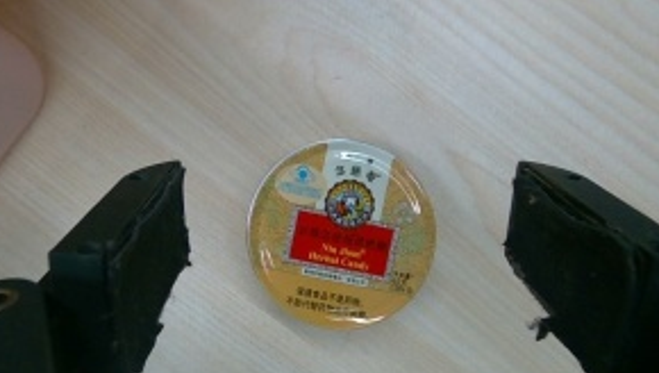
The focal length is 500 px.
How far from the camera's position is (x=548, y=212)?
0.292 feet

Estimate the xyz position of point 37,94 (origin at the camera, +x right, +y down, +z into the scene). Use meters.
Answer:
(-0.115, -0.036, 0.186)

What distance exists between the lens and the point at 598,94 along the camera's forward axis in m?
0.217

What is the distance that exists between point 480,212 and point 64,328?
17.7 cm

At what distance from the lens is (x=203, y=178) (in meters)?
0.201

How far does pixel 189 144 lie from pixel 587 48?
175mm

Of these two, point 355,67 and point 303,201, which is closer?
point 303,201

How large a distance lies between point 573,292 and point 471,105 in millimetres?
140

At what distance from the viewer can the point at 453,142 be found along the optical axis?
0.692 ft

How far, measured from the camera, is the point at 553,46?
8.44 inches

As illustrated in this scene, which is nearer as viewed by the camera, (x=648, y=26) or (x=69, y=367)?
(x=69, y=367)

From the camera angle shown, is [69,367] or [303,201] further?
[303,201]

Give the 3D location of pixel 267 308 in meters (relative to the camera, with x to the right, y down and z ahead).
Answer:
(-0.026, 0.050, 0.205)

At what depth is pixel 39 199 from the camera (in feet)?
0.637

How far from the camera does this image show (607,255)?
0.074 m

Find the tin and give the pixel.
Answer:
(339, 230)

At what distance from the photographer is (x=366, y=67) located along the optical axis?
20.6 cm

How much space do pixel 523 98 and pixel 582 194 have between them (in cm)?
14.0
